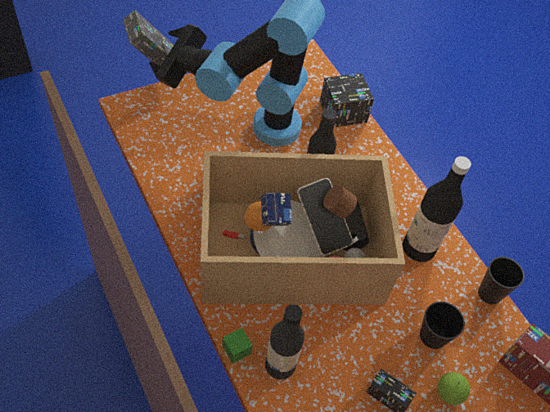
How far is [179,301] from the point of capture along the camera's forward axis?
219.2cm

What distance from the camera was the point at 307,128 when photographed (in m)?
1.61

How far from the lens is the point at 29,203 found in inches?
92.96

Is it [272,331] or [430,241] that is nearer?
[272,331]

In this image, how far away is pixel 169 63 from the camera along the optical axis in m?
1.48

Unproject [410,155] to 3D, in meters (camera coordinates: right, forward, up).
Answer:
(0.555, 2.654, 0.206)

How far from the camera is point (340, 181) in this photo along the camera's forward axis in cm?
140.8

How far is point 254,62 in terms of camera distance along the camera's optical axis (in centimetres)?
135.9

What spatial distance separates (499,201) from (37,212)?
69.21 inches

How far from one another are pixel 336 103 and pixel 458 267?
1.568 ft

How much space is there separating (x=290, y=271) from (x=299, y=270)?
1.7 cm

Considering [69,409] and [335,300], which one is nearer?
[335,300]

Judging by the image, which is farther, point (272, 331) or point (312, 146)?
point (312, 146)

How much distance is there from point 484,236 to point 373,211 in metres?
1.20

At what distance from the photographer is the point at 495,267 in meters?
1.35

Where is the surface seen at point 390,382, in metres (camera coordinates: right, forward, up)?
(0.215, 1.205, -0.330)

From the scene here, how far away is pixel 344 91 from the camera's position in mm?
1579
